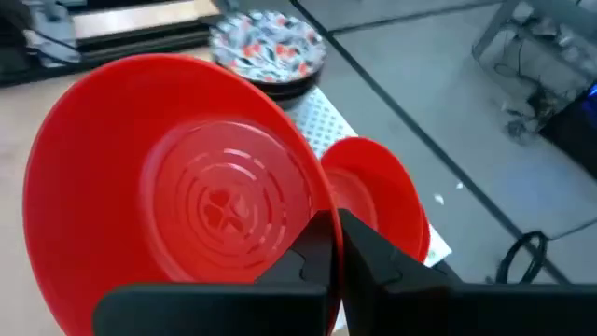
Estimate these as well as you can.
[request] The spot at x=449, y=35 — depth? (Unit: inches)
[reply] 99 inches
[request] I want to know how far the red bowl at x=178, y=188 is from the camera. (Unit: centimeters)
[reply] 15 centimeters
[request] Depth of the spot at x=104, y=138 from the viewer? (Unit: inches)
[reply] 5 inches
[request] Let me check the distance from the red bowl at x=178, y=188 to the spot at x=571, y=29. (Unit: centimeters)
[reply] 290 centimeters
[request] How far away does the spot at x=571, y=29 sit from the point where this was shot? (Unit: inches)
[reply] 82 inches
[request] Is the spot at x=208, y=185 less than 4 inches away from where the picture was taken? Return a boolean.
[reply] false
